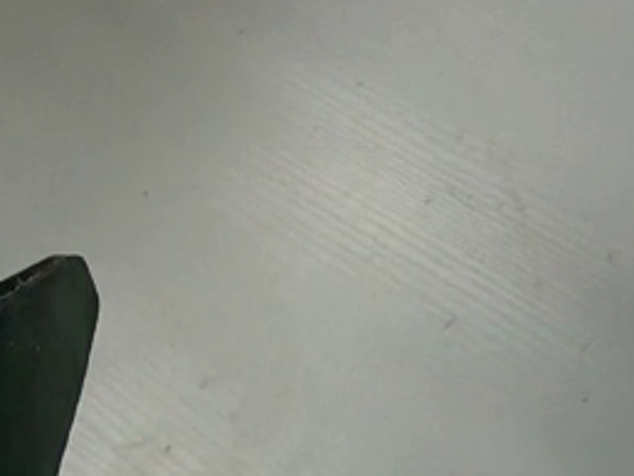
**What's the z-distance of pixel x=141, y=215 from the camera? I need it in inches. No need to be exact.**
~15 in

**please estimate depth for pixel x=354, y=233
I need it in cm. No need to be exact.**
~37 cm

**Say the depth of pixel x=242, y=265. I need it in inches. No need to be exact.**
~15 in

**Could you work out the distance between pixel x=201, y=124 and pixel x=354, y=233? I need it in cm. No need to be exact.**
~8 cm

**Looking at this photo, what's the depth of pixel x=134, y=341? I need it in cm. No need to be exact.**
~38 cm

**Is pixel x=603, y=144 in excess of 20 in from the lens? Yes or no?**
No

